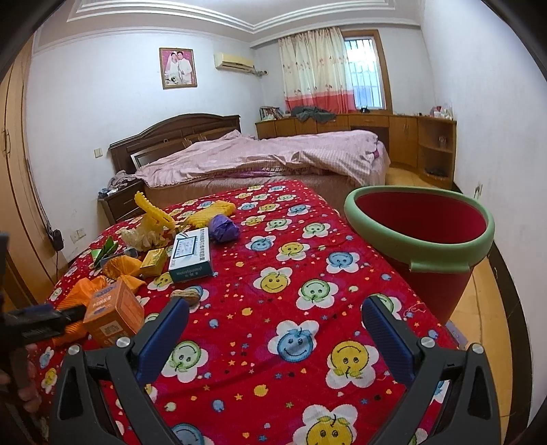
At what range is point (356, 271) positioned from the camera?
7.57 inches

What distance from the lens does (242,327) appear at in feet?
0.515

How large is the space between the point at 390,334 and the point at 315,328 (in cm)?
8.1

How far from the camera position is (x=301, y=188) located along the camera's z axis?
438mm

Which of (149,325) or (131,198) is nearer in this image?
(149,325)

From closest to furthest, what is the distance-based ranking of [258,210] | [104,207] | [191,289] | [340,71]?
[191,289], [258,210], [104,207], [340,71]

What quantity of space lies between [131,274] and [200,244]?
102 mm

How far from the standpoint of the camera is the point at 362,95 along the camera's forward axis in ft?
8.762

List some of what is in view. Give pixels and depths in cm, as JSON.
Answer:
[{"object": "purple wad", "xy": [224, 229], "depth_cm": 27.1}, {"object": "pink-quilted bed", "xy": [273, 154], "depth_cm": 104.2}]

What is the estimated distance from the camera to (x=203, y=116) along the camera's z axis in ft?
7.885

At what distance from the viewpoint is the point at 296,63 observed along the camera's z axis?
8.811ft

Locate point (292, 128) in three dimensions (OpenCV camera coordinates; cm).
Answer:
(29.7, -180.3, 312.8)

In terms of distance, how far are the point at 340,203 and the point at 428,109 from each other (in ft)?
9.608

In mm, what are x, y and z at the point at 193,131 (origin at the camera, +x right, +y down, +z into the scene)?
(-1051, -1382, 2328)

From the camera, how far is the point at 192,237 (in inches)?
10.54

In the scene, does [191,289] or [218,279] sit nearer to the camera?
[191,289]

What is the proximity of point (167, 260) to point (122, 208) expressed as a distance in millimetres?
1763

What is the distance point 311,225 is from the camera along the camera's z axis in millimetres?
285
